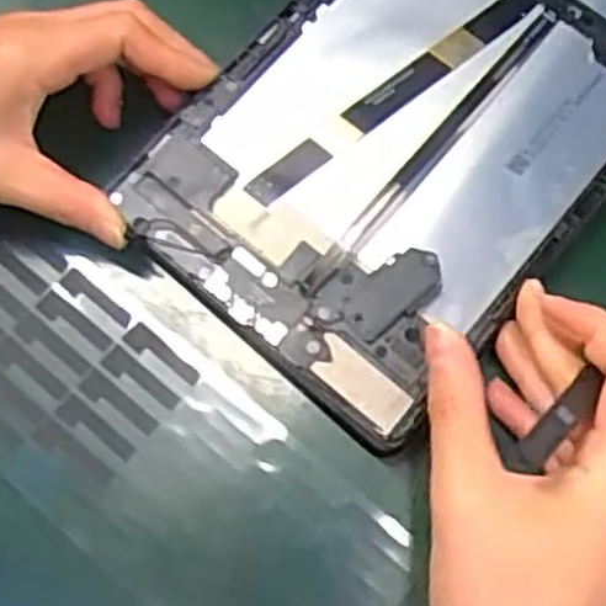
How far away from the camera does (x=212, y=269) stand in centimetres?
36.8

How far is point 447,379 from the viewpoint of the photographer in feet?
1.033

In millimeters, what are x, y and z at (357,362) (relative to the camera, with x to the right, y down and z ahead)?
(21, 22, 356)

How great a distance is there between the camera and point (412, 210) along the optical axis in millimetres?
369

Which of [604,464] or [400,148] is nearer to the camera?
[604,464]

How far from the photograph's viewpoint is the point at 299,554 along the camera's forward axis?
36.7 cm

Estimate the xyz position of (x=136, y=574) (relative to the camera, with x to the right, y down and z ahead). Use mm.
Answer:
(-63, 102, 372)

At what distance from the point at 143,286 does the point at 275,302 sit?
6.4cm

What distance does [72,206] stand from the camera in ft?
1.225

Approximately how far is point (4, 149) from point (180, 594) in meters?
0.182

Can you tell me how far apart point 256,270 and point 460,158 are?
0.093 meters

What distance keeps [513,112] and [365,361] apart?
11.8 cm

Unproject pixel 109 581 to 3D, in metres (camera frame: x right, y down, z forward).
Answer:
(-0.073, 0.105, 0.372)

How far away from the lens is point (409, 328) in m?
0.355

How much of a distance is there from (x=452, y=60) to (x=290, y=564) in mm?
211

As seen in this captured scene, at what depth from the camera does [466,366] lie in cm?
31.3

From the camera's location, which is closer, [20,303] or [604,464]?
[604,464]

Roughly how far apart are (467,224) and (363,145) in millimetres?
53

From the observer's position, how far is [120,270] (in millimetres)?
395

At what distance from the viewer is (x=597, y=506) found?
290 mm
